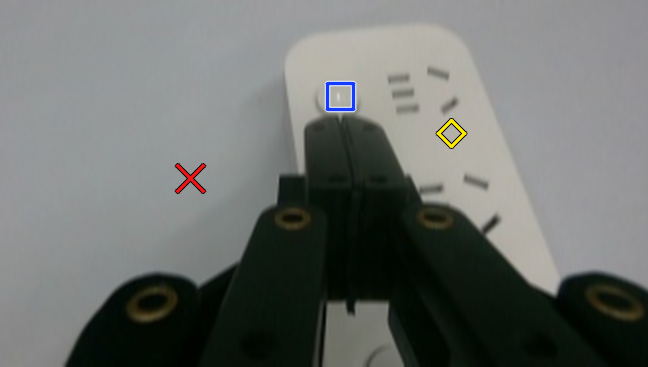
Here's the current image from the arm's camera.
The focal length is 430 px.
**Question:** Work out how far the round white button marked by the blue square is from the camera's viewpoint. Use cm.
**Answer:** Roughly 14.5 cm.

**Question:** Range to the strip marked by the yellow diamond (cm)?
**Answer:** It's roughly 14.1 cm from the lens.

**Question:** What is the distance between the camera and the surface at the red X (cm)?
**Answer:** Looks like 16.2 cm.

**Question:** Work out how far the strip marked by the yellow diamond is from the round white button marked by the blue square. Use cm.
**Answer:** Looks like 3.9 cm.

